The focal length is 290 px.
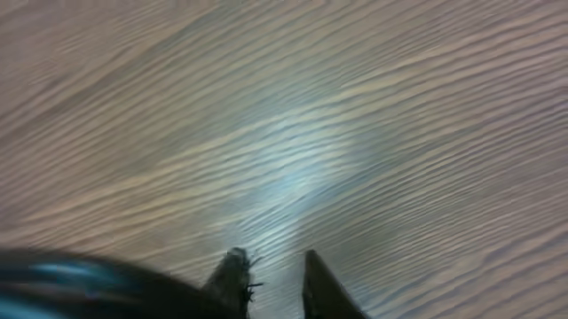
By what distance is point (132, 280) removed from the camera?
0.785 feet

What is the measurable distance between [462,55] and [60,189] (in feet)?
1.223

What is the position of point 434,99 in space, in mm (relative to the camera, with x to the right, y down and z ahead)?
(127, -49, 238)

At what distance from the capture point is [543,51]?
0.770 feet

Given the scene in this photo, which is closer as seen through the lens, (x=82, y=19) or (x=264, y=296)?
(x=264, y=296)

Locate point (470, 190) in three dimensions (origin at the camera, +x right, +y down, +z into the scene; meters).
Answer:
(0.149, 0.025, 0.224)

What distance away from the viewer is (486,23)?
0.797 ft

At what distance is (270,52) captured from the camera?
259 millimetres

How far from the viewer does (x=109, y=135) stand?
263 mm

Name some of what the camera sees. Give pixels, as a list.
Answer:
- blurred black cable [80, 276]

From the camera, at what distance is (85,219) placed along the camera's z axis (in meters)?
0.253

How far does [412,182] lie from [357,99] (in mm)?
81

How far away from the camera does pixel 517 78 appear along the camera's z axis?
0.766 ft

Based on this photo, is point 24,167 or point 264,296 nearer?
point 264,296

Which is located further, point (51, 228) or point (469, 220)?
point (51, 228)

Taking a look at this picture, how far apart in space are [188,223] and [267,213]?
6.8 cm

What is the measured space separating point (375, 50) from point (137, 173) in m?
0.236

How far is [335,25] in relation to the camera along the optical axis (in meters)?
0.257
